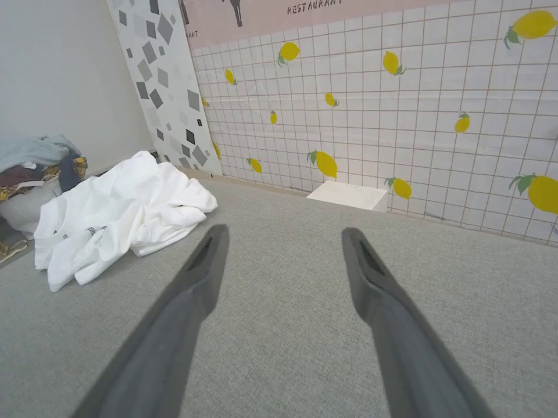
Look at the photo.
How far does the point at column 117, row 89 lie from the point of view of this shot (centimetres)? 152.2 cm.
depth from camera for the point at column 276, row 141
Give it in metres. 1.084 m.
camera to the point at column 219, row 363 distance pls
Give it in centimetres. 22.5 cm.
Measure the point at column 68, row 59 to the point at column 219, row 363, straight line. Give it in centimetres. 168.8 cm.
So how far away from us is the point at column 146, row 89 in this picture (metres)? 1.431 m.
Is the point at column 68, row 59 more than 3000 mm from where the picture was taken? No.
